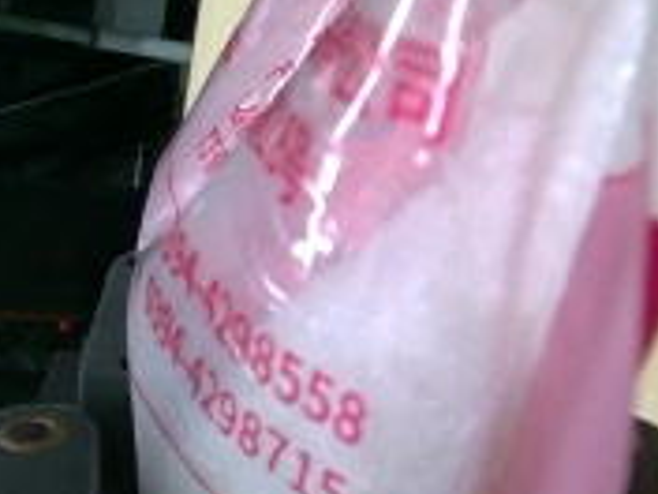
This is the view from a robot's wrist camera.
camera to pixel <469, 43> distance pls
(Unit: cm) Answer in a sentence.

Looking through the camera, pixel <469, 43> is about 5.8 cm away.

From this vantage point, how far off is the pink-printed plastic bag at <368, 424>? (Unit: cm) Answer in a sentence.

Relative to the camera, the pink-printed plastic bag at <368, 424> sits at a depth of 6.0 cm.

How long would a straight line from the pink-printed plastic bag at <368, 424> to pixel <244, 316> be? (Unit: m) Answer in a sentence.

From the pink-printed plastic bag at <368, 424> to pixel <244, 316> it is 0.014 m.

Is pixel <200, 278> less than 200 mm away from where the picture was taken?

yes

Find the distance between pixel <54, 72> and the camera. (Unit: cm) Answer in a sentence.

The depth of pixel <54, 72> is 193.4 cm.

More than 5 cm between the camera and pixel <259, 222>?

yes

